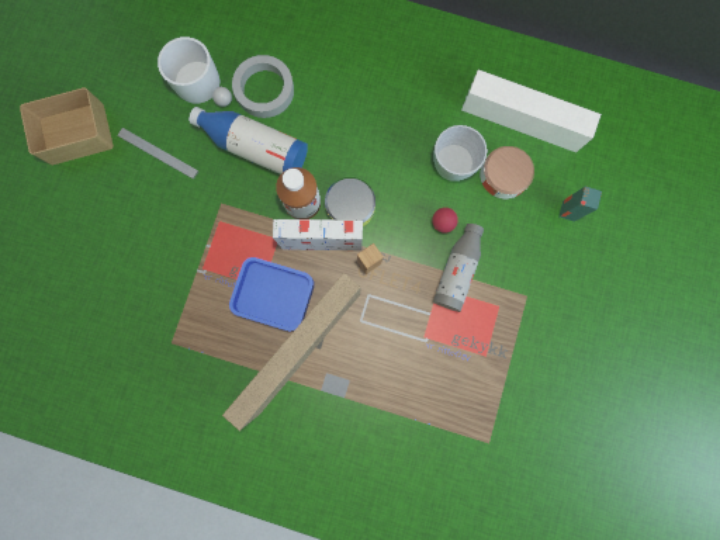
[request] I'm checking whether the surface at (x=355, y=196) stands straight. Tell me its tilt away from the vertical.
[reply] Approx. 90 degrees
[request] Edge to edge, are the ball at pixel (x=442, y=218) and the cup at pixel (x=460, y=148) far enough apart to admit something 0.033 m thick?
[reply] Yes
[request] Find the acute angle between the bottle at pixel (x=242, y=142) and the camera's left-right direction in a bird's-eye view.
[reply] Approx. 24 degrees
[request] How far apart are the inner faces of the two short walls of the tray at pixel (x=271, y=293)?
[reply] Approx. 0.110 m
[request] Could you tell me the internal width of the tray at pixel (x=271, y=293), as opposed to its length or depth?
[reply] Approx. 0.087 m
